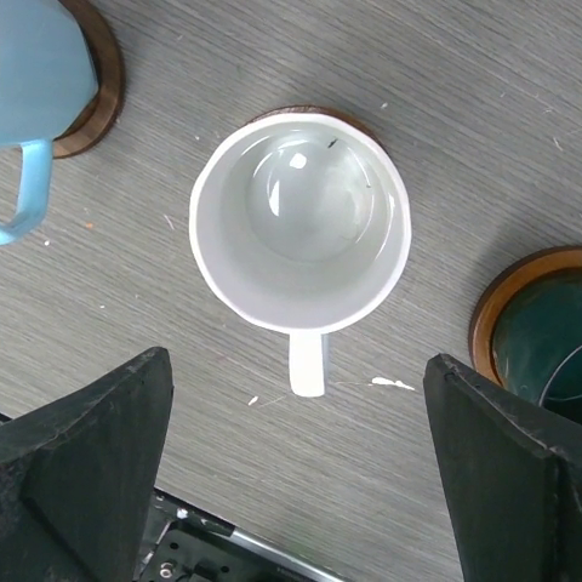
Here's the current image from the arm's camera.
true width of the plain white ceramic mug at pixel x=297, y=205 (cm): 8.7
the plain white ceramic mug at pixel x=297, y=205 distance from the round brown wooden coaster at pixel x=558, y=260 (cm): 14.9
